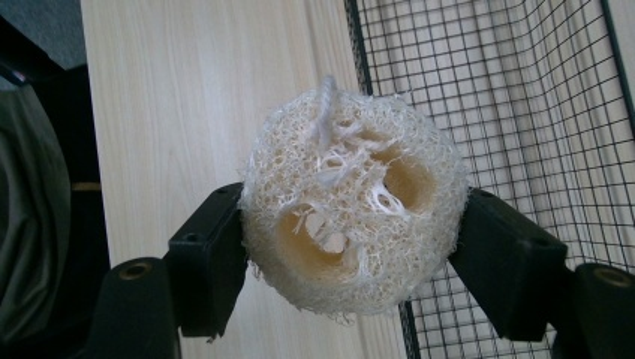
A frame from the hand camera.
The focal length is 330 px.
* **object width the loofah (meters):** 0.051
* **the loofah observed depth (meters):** 0.071
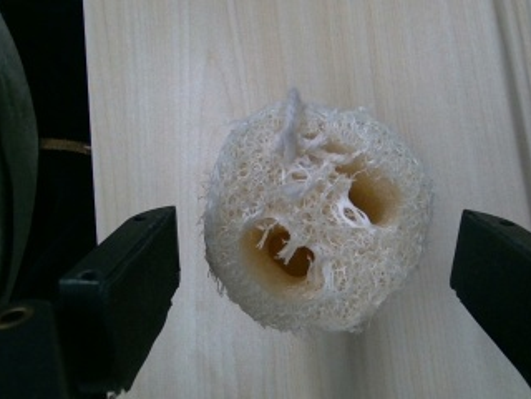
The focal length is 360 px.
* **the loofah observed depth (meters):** 0.093
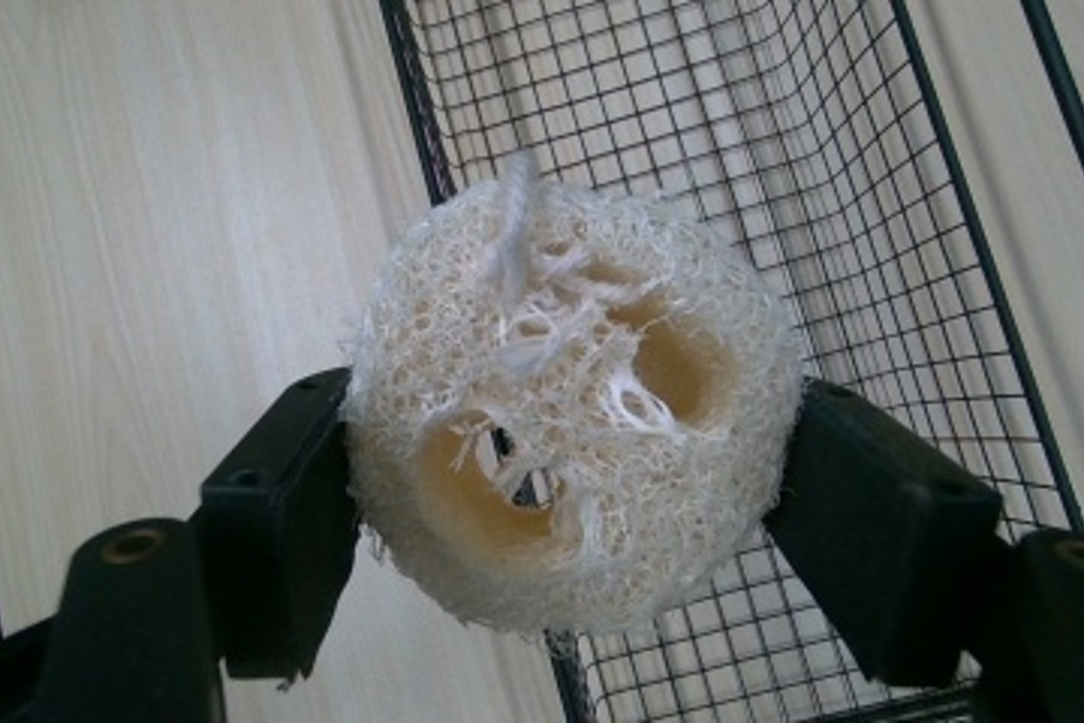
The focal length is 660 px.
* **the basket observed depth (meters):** 0.266
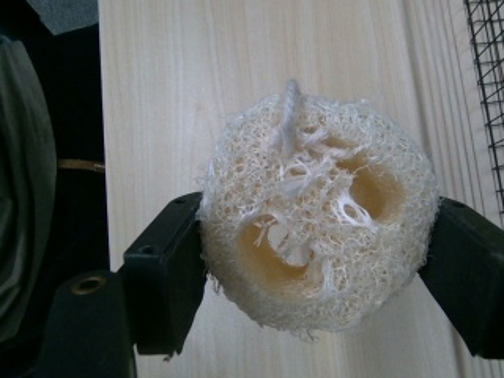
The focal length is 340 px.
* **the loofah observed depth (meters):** 0.071
